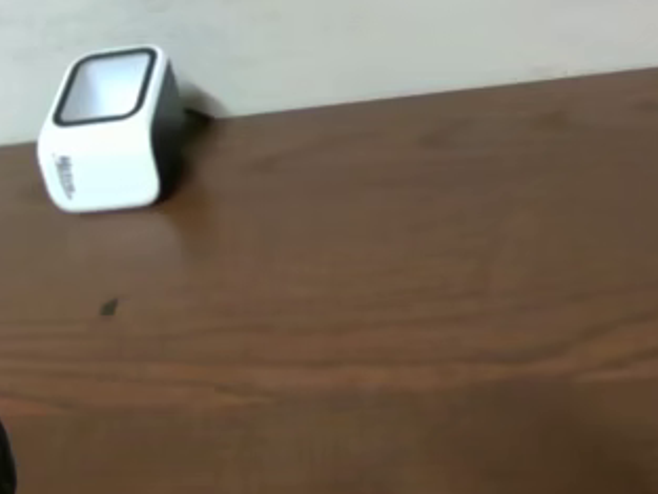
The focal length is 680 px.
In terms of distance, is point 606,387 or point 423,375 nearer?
point 606,387

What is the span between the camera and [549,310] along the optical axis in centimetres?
34.9

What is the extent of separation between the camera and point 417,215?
17.37 inches

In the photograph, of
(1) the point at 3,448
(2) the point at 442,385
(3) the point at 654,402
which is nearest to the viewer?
(1) the point at 3,448

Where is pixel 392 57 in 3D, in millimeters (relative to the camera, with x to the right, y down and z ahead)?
(55, -164, 583)

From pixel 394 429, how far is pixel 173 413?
4.27 inches

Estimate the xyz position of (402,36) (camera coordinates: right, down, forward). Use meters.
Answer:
(0.063, -0.179, 0.573)

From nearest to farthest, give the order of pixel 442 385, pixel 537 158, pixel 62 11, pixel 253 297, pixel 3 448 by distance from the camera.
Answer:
1. pixel 3 448
2. pixel 442 385
3. pixel 253 297
4. pixel 537 158
5. pixel 62 11

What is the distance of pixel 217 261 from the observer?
436 millimetres

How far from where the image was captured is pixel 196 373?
1.168 feet

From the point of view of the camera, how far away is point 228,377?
1.145ft

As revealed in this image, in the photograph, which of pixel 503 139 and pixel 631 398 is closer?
pixel 631 398

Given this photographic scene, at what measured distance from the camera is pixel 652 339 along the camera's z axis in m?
0.319

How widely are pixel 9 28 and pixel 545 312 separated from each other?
20.42 inches

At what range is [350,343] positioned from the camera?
0.354 m

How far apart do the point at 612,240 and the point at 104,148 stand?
344 mm

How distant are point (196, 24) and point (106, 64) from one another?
90 mm

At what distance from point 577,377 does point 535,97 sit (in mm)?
315

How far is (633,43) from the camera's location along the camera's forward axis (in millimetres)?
558

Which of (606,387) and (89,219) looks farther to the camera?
(89,219)

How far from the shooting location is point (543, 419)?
0.965 ft

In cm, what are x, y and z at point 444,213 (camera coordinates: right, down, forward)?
(7.5, -2.2, 43.8)

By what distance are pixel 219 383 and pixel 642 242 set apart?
0.800 feet
